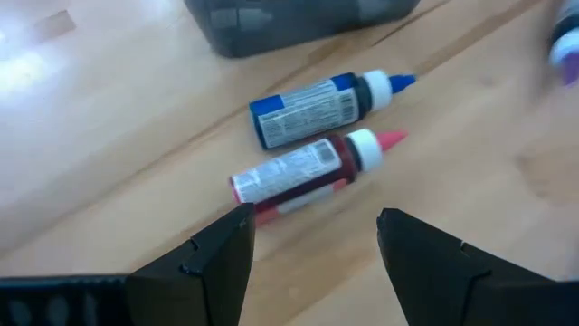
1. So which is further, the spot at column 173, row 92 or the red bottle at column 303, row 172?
The spot at column 173, row 92 is the more distant one.
